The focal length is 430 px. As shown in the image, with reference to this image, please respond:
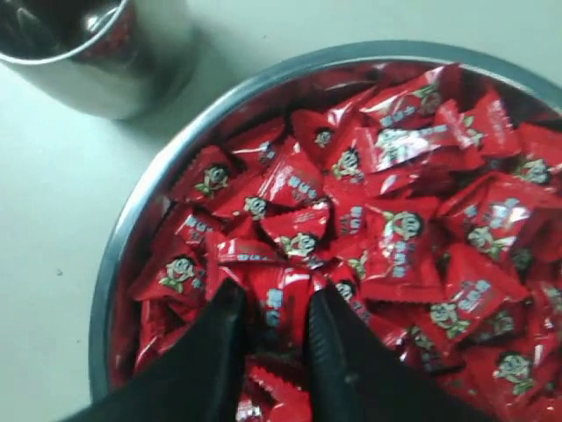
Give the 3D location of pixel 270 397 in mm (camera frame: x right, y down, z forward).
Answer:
(-4, 88, 187)

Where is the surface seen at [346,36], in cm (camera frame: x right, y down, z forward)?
(3.3, -7.7, 21.6)

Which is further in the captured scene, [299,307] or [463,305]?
[463,305]

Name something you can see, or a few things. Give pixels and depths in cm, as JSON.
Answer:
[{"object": "candy", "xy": [285, 321], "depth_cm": 10.3}]

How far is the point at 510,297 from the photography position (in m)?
0.17

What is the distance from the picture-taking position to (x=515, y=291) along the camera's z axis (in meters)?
0.17

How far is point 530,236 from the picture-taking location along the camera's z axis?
0.556ft

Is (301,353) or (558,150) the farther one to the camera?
(558,150)

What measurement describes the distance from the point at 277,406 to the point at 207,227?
0.08 metres

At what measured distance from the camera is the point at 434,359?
0.596 feet

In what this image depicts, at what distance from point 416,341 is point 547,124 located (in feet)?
0.34

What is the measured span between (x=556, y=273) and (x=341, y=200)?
9.6 centimetres

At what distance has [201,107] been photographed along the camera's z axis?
22.1 centimetres

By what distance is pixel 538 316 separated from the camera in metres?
0.18

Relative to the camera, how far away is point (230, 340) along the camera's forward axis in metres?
0.08

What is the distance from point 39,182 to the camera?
227 mm

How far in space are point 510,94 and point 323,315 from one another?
0.430ft
